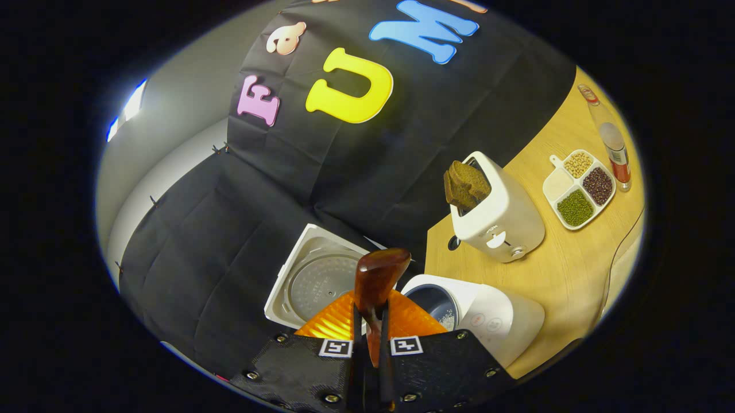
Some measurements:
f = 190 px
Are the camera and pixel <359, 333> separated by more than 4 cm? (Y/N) Y
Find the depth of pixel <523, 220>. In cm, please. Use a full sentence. From the lens, pixel <523, 220> is about 23.8 cm away.
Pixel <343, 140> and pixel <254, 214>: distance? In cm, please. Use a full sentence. The distance of pixel <343, 140> from pixel <254, 214> is about 68.2 cm.
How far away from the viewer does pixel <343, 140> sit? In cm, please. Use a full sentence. The range from the camera to pixel <343, 140> is 70.2 cm.
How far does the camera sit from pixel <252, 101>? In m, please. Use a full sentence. Pixel <252, 101> appears at a camera distance of 0.625 m.
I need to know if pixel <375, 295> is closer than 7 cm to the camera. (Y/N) N
